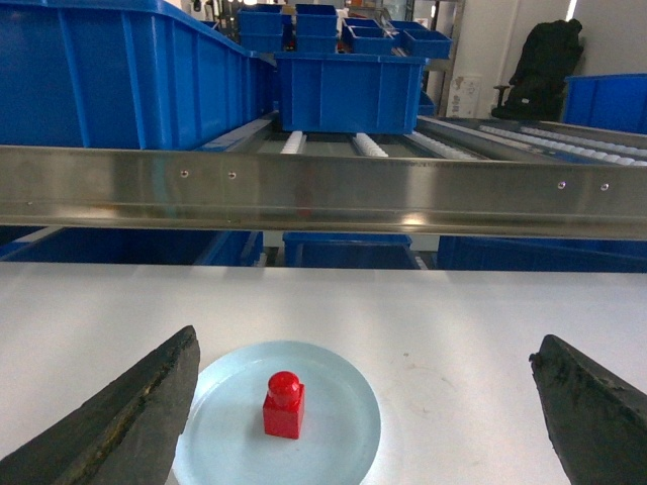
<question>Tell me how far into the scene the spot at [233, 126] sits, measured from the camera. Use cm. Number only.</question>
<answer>79.9</answer>
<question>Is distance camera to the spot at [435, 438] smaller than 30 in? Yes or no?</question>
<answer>yes</answer>
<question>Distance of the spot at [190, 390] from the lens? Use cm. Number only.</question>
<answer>9.5</answer>
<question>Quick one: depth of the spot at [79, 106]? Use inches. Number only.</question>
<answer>17.8</answer>
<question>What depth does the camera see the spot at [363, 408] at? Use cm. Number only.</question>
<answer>38.1</answer>
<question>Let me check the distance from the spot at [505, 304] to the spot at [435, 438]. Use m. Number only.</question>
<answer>0.253</answer>
